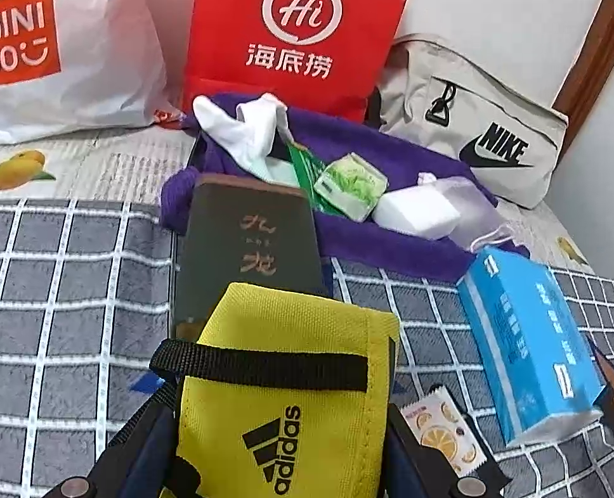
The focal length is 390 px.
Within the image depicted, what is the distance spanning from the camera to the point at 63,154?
0.327 m

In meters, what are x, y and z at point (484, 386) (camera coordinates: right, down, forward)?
(0.143, 0.103, 0.273)

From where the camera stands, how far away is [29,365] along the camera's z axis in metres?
0.177

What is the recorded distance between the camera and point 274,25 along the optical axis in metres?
0.379

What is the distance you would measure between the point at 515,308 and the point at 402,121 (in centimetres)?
31.8

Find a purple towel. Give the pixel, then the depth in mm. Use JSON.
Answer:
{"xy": [380, 244], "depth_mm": 310}

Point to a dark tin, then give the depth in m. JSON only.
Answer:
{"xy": [250, 244], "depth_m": 0.214}

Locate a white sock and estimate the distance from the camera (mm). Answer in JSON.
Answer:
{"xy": [250, 130], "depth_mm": 337}

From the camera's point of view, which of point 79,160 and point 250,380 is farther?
point 79,160

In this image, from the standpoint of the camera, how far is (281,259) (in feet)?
0.700

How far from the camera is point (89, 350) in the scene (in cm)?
19.5

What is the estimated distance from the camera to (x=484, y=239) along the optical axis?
0.377 m

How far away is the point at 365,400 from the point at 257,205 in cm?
16.5

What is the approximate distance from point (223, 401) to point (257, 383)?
0.037ft

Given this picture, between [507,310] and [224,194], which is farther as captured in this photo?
[507,310]

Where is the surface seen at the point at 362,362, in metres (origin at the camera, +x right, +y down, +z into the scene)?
(0.016, 0.031, 0.104)

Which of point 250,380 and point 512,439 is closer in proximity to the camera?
point 250,380

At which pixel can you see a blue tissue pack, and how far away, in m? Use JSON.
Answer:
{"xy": [526, 340], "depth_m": 0.246}

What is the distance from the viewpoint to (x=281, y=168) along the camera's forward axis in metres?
0.364

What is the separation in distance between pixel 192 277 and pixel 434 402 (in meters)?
0.179

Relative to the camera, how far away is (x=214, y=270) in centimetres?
19.4
